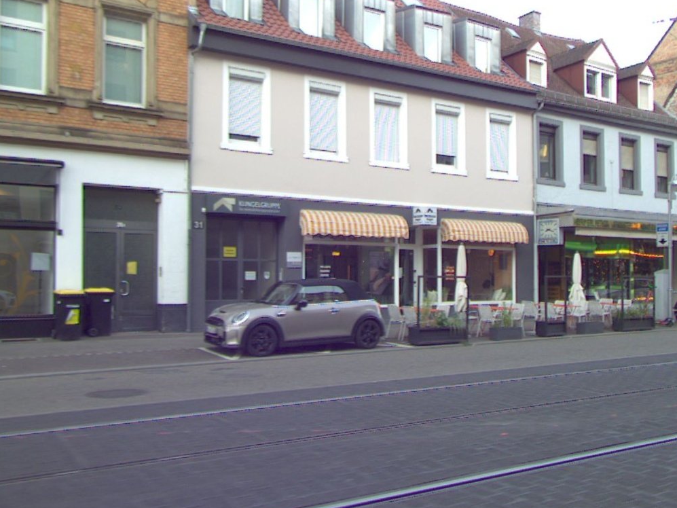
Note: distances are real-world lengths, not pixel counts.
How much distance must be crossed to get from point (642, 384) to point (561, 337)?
7.02 m

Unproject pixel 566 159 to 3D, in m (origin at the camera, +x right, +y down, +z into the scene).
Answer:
(8.19, -3.27, 24.28)

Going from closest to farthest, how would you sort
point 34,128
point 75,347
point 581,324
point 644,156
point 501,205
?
point 75,347, point 34,128, point 581,324, point 501,205, point 644,156

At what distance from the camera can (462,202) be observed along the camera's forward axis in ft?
70.3

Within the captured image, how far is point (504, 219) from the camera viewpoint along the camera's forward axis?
21991 millimetres

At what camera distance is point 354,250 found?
84.1ft

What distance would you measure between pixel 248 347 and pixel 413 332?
400cm

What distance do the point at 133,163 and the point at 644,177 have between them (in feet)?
66.5

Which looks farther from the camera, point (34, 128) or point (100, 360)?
point (34, 128)

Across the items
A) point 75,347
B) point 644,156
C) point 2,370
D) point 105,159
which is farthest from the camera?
point 644,156

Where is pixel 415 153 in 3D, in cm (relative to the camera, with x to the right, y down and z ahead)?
(233, -296, 2055)

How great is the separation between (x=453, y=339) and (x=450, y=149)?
27.2 feet

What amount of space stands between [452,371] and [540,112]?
16.7 metres

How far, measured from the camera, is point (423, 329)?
15129 mm

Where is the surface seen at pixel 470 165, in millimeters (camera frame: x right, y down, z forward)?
(4277, -2759, 21752)

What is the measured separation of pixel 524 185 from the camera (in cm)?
2307

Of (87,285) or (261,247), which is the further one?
(261,247)

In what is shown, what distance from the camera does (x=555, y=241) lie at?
24.3 metres

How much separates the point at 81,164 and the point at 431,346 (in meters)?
8.75

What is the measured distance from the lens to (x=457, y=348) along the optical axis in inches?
503

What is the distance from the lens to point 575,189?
964 inches

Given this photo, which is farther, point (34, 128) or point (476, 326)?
point (476, 326)

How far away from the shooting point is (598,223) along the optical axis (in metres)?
22.6
